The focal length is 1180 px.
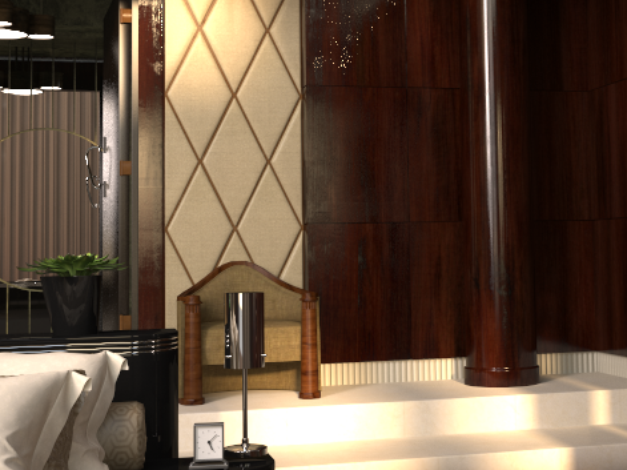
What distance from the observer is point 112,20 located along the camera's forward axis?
5.60 m

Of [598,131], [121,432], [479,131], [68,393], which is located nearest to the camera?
[68,393]

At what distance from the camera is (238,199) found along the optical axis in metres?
5.23

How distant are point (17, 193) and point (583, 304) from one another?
132 inches

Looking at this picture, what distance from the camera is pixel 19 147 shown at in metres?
6.94

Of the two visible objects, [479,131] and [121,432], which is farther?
[479,131]

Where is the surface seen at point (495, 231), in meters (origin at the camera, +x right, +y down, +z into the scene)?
(0.77, -0.02, 4.96)

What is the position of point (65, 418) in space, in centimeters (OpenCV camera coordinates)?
(-47, 35, 237)

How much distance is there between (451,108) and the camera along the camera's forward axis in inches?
210

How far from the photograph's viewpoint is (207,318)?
16.4 ft

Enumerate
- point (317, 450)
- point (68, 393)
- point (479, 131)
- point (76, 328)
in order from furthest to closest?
point (479, 131), point (317, 450), point (76, 328), point (68, 393)

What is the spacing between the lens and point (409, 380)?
17.3 feet

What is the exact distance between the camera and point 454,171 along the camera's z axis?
532 centimetres

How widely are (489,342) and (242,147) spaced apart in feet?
4.50

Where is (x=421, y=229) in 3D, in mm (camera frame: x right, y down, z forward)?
(484, -24, 5283)

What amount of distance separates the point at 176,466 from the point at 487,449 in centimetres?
173

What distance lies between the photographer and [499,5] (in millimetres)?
4978

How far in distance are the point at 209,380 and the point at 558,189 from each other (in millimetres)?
1796

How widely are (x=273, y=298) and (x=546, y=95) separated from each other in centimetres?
159

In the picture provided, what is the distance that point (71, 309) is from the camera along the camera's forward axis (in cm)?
298

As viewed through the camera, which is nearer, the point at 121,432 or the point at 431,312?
the point at 121,432

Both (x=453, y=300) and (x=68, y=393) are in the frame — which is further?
(x=453, y=300)

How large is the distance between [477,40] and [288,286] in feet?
4.36
